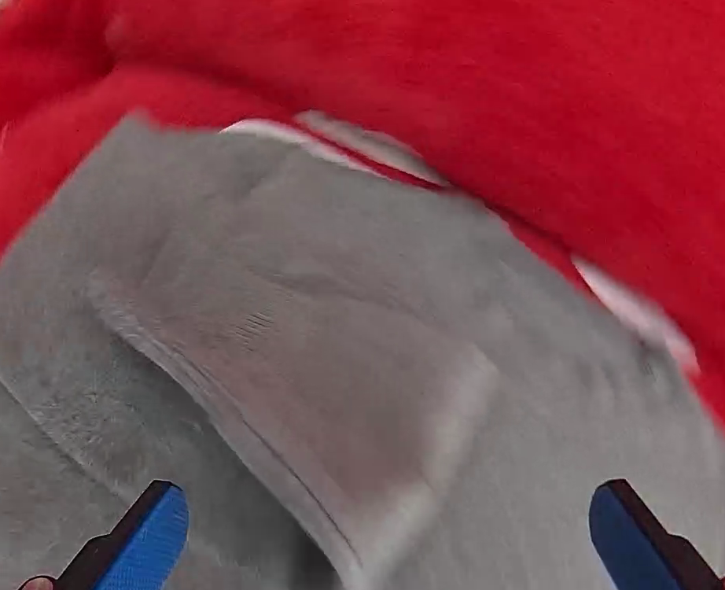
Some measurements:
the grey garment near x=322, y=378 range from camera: 7.8 in
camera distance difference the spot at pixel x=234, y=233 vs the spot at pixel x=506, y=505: 1.7 in
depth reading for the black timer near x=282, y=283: no black timer in this image
